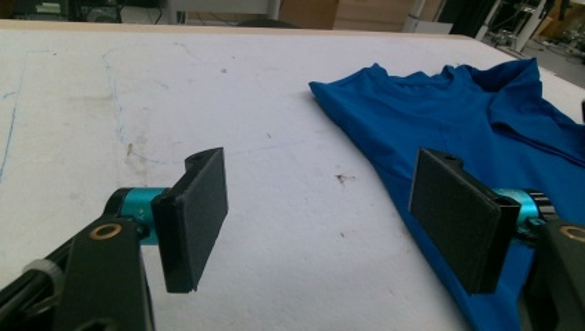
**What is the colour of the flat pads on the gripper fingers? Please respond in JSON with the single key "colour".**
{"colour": "black"}

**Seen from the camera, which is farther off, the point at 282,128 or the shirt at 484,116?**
The shirt at 484,116.

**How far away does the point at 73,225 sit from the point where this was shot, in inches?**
About 5.1 inches.

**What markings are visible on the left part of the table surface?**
Faint blue drawn lines

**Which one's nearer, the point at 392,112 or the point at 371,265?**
The point at 371,265.

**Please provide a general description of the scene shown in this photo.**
Two black gripper fingers extend over a pale, worn table surface. A piece of blue fabric, which resembles a garment, lies on the right side of the table. Various items, including what appear to be cardboard and equipment, are visible in the background beyond the table.

